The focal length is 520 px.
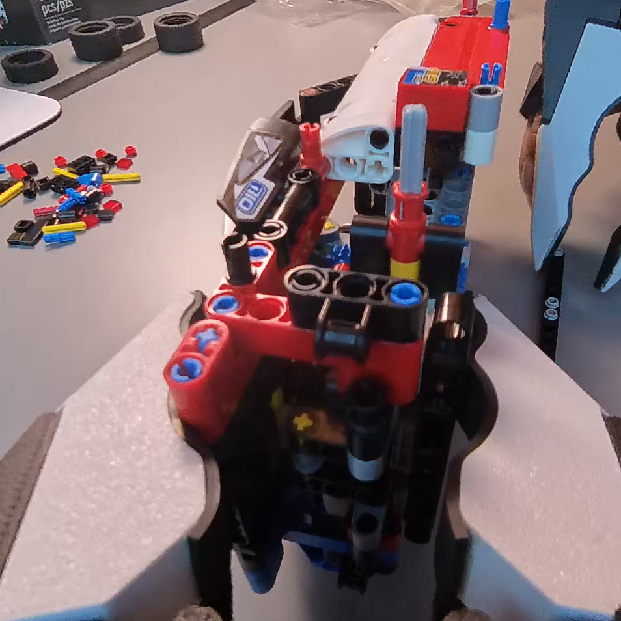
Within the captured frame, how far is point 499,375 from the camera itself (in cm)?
9.8

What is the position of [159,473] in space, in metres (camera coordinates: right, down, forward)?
(-0.023, 0.025, 0.079)

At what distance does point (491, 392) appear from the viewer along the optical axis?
9.4 centimetres

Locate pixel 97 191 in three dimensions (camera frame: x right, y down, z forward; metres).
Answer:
(-0.129, -0.071, 0.334)

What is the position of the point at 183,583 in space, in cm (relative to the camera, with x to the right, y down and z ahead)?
(-1.7, 3.6, 6.8)

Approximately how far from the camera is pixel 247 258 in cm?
10.2

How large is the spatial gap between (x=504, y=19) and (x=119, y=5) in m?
0.552

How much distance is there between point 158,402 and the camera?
9.4 cm

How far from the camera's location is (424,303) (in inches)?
3.30

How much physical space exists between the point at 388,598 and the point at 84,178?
30.5cm

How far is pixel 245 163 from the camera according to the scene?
0.123m

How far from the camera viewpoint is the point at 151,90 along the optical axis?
45.7 cm

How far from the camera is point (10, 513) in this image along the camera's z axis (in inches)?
2.89

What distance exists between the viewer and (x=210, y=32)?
557 mm
